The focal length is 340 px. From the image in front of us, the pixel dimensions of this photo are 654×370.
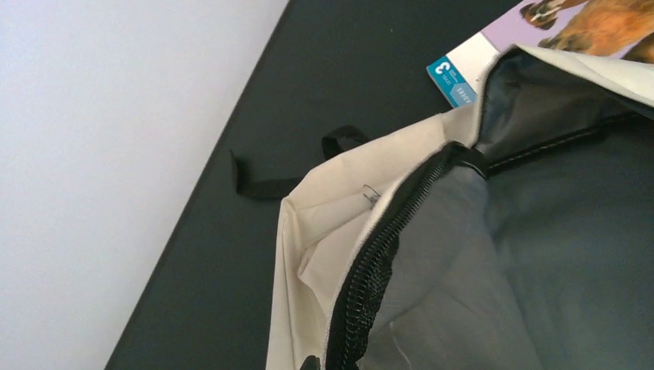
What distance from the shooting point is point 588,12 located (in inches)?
12.27

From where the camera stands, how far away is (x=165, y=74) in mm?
447

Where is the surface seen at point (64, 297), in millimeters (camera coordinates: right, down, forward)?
(-340, 146, 440)

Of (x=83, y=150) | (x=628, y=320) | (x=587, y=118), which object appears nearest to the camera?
(x=628, y=320)

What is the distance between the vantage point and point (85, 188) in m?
0.419

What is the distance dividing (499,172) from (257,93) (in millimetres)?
369

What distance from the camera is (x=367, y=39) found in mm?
441

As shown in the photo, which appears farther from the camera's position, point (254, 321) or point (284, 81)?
point (284, 81)

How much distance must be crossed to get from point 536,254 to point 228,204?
0.376 m

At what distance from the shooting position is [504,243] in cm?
27.4

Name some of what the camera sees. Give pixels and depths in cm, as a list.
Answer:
- black strap (262, 185): 45.9 cm

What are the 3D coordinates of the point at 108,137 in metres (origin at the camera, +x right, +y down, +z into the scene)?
(-0.270, -0.059, 0.421)

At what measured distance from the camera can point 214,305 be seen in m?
0.443

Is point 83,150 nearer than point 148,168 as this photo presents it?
Yes

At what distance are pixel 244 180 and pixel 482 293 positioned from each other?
33.6cm

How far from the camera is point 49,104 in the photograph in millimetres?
368

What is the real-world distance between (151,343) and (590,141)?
57.0 centimetres

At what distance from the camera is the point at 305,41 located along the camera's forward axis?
501 millimetres
